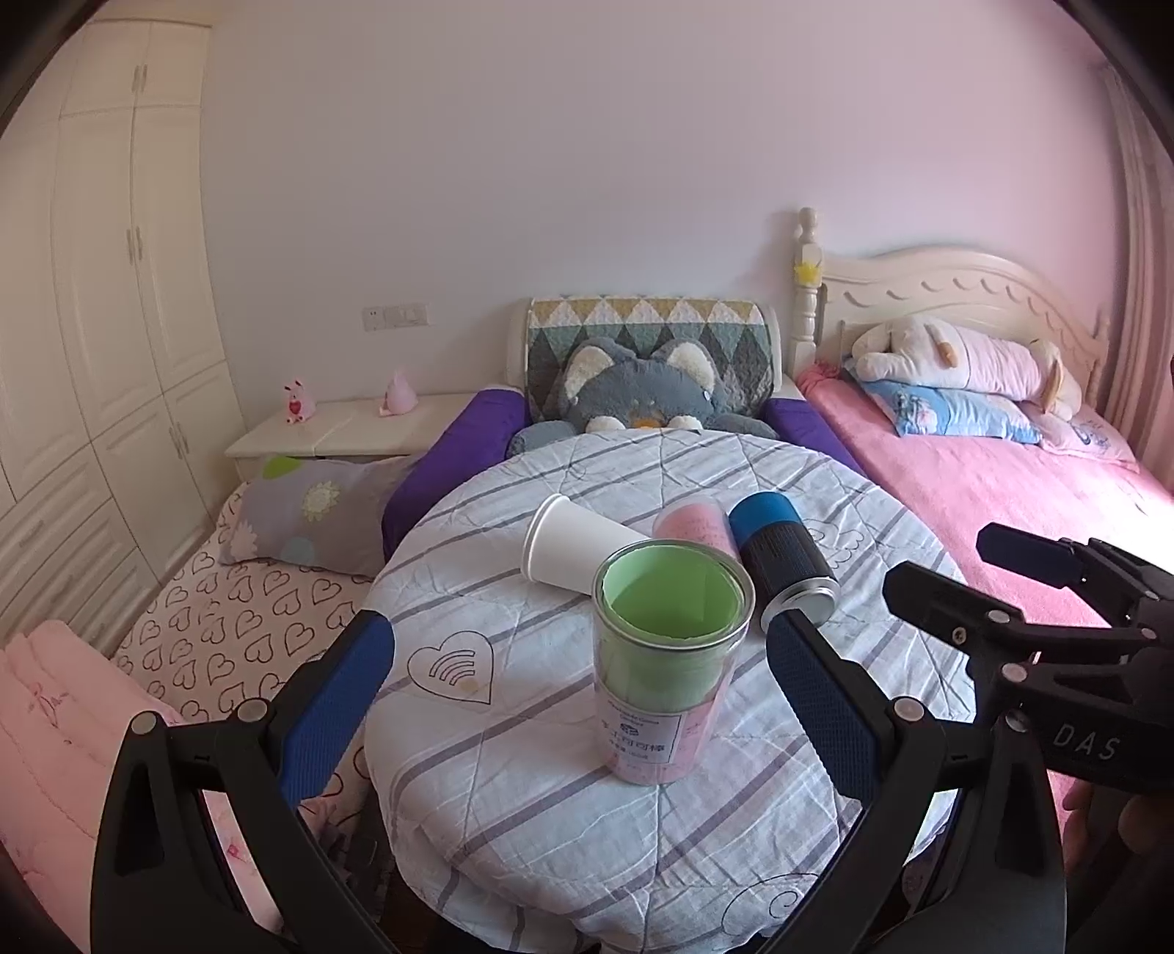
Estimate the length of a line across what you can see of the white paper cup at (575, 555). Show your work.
Real span ~ 6.4 cm
Edges: (560, 588), (597, 513)
Apparent span = sqrt((597 - 560)**2 + (588 - 513)**2) = 84 px
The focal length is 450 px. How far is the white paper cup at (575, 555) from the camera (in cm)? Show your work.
Distance = focal length * real span / apparent span = 450 * 6.4 / 84 = 34.3 cm
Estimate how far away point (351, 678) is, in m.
0.083
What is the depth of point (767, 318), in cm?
113.8
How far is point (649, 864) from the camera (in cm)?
17.3
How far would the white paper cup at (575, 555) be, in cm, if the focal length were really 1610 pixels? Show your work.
Distance = focal length * real span / apparent span = 1610 * 6.4 / 84 = 122.7 cm
